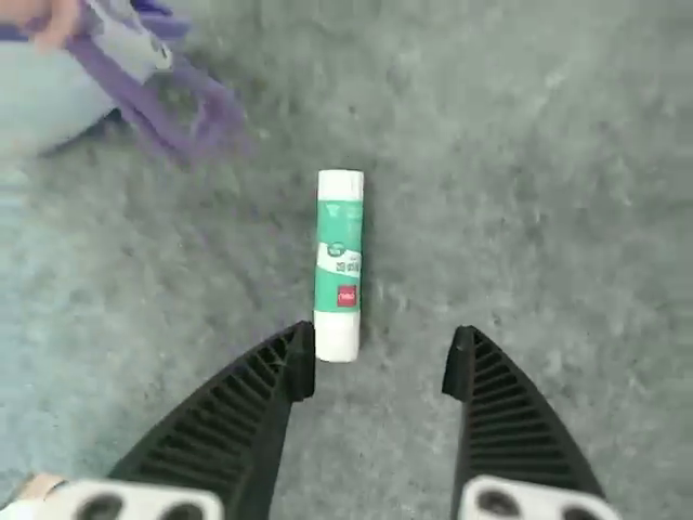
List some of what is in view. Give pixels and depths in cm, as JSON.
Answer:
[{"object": "grey carpet", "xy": [563, 163], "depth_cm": 20.2}, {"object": "glue stick", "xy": [337, 267], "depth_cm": 20.4}]

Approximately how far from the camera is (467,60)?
208 mm

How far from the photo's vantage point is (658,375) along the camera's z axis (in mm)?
200

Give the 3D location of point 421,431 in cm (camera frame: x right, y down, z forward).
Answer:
(2.9, 7.7, 21.9)

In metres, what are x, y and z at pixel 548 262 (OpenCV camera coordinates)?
(0.080, 0.001, 0.206)

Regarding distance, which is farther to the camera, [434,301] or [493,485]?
[434,301]

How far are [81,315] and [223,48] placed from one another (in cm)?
14.9

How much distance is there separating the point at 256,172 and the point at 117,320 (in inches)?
4.01

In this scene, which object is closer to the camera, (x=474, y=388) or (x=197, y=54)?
(x=474, y=388)

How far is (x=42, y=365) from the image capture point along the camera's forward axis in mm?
252

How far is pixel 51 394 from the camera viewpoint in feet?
0.826

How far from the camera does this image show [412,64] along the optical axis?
21.2 centimetres

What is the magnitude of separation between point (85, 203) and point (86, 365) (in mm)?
82

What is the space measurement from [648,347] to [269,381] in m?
0.164

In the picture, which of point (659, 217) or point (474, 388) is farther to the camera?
point (659, 217)

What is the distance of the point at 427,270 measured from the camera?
0.215 metres

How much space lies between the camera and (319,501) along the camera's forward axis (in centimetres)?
23.0

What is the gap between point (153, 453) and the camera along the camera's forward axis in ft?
0.277
